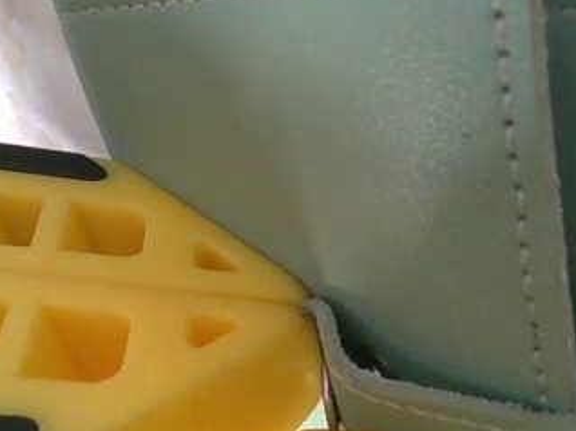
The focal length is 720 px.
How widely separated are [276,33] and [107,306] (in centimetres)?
3.6

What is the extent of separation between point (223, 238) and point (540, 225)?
46mm

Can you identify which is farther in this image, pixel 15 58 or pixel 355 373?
pixel 15 58

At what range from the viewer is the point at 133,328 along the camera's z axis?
3.18 inches

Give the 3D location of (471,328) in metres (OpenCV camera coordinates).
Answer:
(0.019, 0.011, 0.071)

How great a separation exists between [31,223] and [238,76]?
0.121 feet

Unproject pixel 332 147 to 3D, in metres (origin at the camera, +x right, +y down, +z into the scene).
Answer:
(0.005, -0.007, 0.073)

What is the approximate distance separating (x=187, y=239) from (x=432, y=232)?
0.121ft

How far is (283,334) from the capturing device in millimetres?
85

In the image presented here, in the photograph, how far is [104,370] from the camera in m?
0.09

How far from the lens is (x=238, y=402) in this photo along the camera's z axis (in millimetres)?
82

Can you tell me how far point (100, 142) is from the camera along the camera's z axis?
0.481ft

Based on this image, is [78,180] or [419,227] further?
[78,180]

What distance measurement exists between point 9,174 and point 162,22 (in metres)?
0.03

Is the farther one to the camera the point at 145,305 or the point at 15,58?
the point at 15,58

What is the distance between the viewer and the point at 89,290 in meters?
0.08

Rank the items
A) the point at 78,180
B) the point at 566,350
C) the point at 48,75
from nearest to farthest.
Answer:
1. the point at 566,350
2. the point at 78,180
3. the point at 48,75

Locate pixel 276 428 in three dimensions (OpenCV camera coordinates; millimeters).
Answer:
(-1, 26, 89)

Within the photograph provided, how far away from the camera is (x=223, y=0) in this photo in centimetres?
7.3

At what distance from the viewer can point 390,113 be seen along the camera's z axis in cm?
6.5

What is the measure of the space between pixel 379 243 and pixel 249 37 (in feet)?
0.08

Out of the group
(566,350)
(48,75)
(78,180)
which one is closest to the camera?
(566,350)

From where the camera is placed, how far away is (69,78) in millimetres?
142
